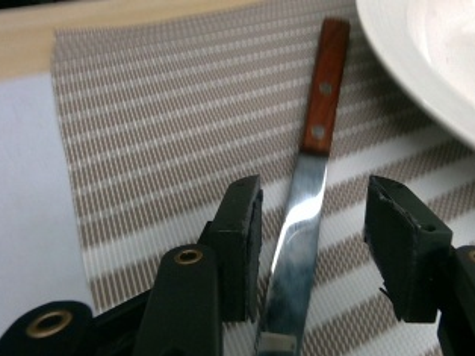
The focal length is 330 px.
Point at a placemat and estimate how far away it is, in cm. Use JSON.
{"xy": [182, 91], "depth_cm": 15.7}
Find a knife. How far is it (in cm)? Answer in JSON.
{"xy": [282, 323], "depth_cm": 10.6}
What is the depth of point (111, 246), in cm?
11.5
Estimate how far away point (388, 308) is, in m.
0.11
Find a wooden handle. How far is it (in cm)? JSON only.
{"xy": [336, 28], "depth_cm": 18.5}
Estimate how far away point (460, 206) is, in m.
0.14
